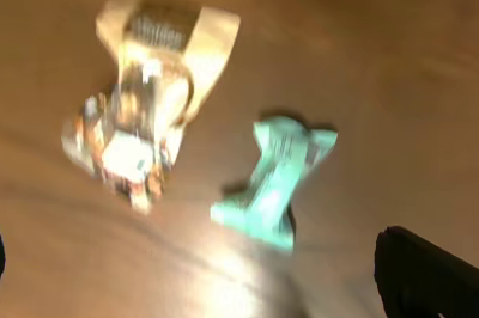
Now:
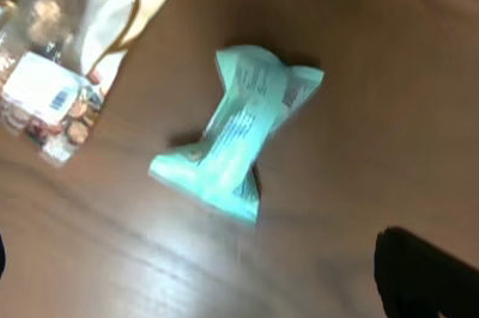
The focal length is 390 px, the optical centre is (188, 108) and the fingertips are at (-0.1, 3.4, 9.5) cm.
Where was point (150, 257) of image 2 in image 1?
[213, 279]
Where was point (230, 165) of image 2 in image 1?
[269, 211]
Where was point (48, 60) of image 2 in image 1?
[131, 135]
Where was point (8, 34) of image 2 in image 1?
[103, 121]
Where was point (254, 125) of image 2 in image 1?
[285, 180]
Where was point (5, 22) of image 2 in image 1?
[101, 113]
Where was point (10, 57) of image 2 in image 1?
[104, 137]
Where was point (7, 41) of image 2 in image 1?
[103, 126]
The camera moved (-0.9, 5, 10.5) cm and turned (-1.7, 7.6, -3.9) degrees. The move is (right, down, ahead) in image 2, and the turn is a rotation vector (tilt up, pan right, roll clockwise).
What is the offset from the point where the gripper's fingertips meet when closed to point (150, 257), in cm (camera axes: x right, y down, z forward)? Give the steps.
Match in image 1: (213, 279)
Lens distortion: small
With the camera's turn undone = (213, 279) rotated by (1.7, -7.6, 3.9) degrees = (150, 265)
Parallax in y = 265 - 257 = 8 px, too small to triangulate
Depth by eye: about 31.6 cm
Right of the camera = (x - centre x) * depth / focal length = (150 - 188) * 31.6 / 390 = -3.1 cm
Down from the camera = (y - centre y) * depth / focal length = (257 - 108) * 31.6 / 390 = 12.1 cm
From the fingertips = (right, down, depth) - fingertips = (-3.1, 12.1, 31.6) - (-0.1, 3.4, 9.5) = (-3.0, 8.7, 22.1) cm
Between the fingers? no
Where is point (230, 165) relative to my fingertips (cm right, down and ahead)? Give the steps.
Match in image 1: (269, 211)
Lens distortion: small
With the camera's turn undone = (269, 211) rotated by (1.7, -7.6, 3.9) degrees = (209, 200)
Parallax in y = 200 - 165 = 35 px
Pixels from centre = 200 - 108 = 92 px
Depth = (focal length * move down - pixels from centre * move ahead) / parallax = (390 * 5 - 92 * 10.5) / 35 = (1950 - 966) / 35 = 984 / 35 = 28.1 cm
Right of the camera = (x - centre x) * depth / focal length = (230 - 188) * 28.1 / 390 = 3.0 cm
Down from the camera = (y - centre y) * depth / focal length = (165 - 108) * 28.1 / 390 = 4.1 cm
From the fingertips = (right, down, depth) - fingertips = (3.0, 4.1, 28.1) - (-0.1, 3.4, 9.5) = (3.1, 0.7, 18.6) cm
Between the fingers? no
